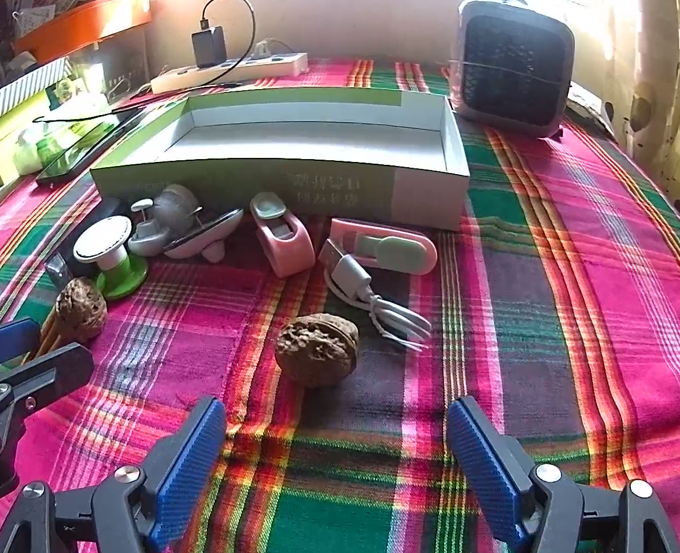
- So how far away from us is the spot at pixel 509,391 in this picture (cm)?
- approximately 12.3 cm
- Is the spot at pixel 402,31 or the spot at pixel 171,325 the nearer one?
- the spot at pixel 171,325
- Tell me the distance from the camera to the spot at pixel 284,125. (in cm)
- approximately 29.9 cm
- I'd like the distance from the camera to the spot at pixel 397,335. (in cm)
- approximately 14.4 cm
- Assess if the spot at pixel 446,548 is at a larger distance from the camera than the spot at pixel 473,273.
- nope
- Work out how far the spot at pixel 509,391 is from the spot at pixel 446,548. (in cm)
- approximately 6.5 cm
